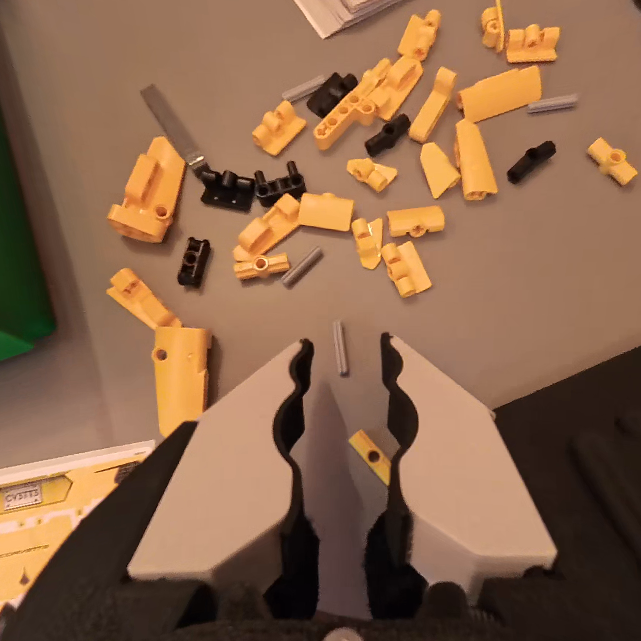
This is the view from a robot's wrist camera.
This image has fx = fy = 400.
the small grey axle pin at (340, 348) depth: 7 inches
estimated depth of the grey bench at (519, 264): 7 inches
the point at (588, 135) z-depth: 8 inches
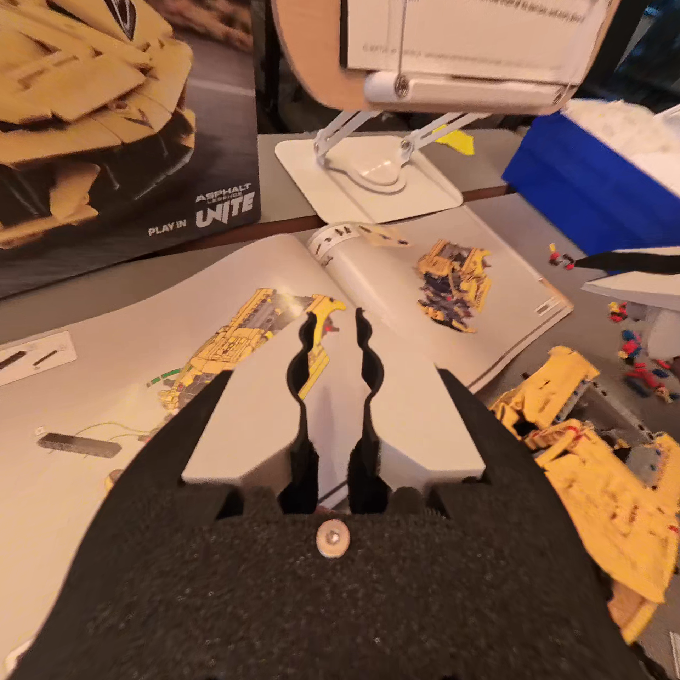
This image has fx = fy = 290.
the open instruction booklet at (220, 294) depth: 8 inches
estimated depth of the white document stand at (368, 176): 14 inches
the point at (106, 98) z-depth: 6 inches
